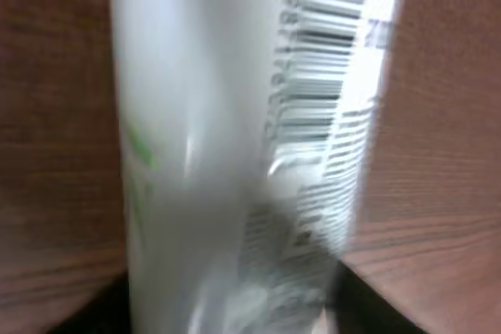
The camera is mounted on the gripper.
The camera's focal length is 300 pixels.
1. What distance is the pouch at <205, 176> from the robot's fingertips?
3.7 cm
